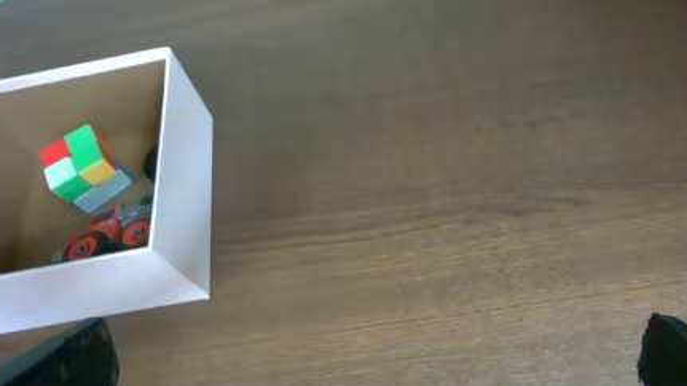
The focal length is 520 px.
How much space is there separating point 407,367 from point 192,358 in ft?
0.542

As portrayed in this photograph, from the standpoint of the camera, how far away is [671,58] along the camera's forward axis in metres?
0.470

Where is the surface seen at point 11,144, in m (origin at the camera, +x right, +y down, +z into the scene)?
(-0.308, -0.046, 0.490)

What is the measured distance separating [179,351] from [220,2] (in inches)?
15.75

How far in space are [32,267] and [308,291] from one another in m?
0.253

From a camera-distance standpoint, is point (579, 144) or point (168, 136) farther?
point (579, 144)

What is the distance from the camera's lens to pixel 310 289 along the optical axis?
1.380ft

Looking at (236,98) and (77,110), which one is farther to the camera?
(236,98)

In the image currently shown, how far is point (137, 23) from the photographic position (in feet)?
2.013

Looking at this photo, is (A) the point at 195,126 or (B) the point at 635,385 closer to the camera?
(B) the point at 635,385

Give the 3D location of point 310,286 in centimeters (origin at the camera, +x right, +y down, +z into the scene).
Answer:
(-2.6, 7.4, 42.2)

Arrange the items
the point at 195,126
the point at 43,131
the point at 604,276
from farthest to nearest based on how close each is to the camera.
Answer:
the point at 43,131
the point at 195,126
the point at 604,276

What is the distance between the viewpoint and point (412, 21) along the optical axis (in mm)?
544

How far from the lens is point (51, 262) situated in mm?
431

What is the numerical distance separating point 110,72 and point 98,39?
0.676 feet

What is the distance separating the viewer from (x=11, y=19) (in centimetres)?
65.7

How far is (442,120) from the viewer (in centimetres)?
47.7

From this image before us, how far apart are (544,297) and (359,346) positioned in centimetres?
14.3

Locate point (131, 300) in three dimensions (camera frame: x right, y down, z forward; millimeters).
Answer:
(-164, 83, 414)

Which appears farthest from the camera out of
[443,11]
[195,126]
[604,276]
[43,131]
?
[443,11]

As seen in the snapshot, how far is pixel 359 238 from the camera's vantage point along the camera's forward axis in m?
0.435

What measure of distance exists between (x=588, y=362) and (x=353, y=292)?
177 mm

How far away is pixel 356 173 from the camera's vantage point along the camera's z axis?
0.465 m
